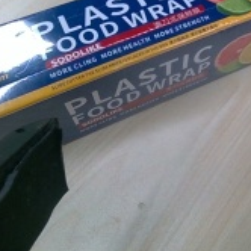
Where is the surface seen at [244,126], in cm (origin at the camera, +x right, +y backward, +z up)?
(7.3, -19.2, -0.1)

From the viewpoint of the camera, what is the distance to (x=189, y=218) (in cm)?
17.5

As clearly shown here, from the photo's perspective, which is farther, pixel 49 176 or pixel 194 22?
pixel 194 22

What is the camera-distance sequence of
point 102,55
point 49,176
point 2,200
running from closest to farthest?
1. point 2,200
2. point 49,176
3. point 102,55

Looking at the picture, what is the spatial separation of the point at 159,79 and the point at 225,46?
42mm

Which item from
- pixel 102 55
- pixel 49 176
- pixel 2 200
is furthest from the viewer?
pixel 102 55

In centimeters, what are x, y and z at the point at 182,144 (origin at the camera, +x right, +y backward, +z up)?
(3.4, -19.2, -1.1)

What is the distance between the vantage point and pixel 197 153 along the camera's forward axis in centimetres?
18.9

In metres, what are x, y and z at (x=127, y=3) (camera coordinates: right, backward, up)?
(0.001, -0.171, 0.064)

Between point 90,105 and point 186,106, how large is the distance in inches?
2.45

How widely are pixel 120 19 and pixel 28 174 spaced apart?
0.364 ft

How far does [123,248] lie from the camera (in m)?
0.173

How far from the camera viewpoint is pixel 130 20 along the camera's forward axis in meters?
0.165

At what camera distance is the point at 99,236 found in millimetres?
176

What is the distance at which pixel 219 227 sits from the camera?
0.172 metres

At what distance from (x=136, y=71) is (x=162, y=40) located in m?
0.021

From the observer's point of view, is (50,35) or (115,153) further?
(115,153)

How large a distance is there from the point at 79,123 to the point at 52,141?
3.70 inches

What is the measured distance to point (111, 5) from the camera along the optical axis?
0.172 m

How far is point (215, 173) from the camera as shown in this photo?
0.601 feet

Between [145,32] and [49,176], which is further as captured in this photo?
[145,32]

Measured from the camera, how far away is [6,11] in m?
0.240
